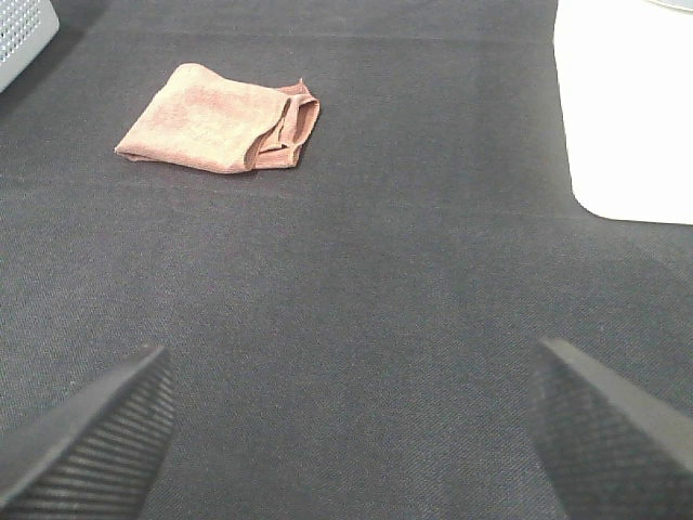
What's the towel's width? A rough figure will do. Around 18 centimeters
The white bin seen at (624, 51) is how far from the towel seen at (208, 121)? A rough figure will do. Around 39 centimeters
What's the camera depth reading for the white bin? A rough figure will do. Around 37 centimeters
